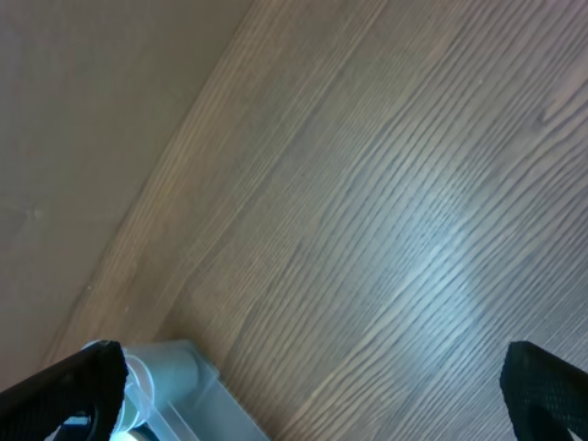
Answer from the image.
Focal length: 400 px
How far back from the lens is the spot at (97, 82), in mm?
About 450mm.
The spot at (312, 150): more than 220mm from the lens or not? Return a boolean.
True
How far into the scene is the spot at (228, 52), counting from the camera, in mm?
About 527mm.
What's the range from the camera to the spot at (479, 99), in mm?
About 380mm.
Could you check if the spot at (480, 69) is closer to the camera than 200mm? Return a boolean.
False
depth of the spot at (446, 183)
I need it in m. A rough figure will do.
About 0.39m.
